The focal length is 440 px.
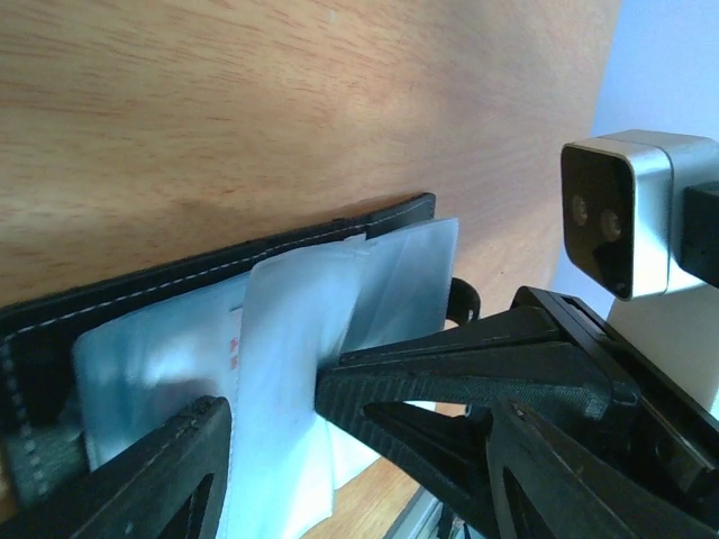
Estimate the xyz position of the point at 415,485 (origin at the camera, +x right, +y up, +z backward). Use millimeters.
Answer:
(38, -143, -284)

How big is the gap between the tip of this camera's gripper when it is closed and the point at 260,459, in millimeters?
37

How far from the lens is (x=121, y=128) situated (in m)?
0.07

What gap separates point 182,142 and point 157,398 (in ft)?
0.16

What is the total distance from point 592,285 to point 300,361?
616 millimetres

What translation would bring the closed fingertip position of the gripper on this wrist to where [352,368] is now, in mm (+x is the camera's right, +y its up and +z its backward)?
(-2, 3, -38)

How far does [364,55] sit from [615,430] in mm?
123

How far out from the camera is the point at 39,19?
6.1 centimetres

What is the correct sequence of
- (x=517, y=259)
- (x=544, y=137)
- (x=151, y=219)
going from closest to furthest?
(x=151, y=219)
(x=544, y=137)
(x=517, y=259)

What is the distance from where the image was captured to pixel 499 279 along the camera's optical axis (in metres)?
0.34

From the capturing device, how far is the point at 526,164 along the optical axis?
31.7 centimetres

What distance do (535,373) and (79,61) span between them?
123mm

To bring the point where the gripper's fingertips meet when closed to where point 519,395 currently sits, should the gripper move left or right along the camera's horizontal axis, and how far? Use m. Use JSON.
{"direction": "right", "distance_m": 0.043}

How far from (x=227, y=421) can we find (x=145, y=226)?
1.77 inches

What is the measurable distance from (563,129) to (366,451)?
359 mm

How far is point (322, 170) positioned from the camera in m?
0.12

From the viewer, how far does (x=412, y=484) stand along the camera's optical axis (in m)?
0.28

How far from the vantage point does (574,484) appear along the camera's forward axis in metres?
0.06

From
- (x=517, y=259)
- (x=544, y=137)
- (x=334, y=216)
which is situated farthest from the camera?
(x=517, y=259)

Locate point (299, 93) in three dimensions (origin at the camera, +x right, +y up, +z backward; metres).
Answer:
(-0.014, 0.042, -0.107)

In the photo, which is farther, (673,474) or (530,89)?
(530,89)

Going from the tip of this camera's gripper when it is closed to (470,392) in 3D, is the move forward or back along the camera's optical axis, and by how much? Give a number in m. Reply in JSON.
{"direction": "forward", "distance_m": 0.026}

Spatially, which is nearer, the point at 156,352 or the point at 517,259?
the point at 156,352

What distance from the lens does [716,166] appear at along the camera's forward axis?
0.339 feet

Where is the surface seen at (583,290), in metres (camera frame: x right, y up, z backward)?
(0.329, -0.035, -0.632)

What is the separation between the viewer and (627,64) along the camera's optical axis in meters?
0.55

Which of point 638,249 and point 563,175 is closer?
point 638,249
